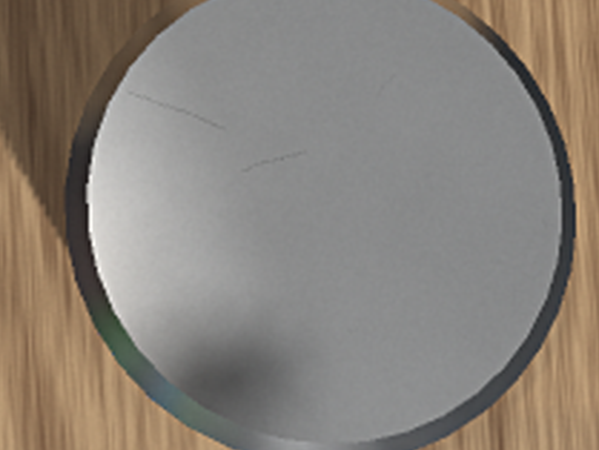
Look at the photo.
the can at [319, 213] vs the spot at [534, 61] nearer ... The can at [319, 213].
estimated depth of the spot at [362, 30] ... 6.6 in.
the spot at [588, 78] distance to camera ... 8.1 in.
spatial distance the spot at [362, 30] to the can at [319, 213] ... 1.2 in.
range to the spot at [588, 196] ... 7.9 in.
